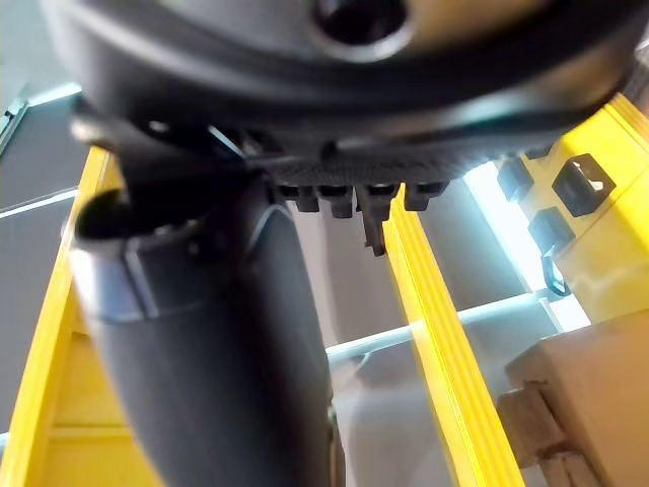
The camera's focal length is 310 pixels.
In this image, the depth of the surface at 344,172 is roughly 71 mm.
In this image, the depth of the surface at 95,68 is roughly 47 mm.
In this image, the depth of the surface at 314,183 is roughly 76 mm.
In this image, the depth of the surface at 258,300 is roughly 52 mm.
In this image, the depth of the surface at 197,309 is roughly 45 mm.
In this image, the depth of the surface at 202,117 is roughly 52 mm.
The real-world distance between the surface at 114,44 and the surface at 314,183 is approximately 45 mm.
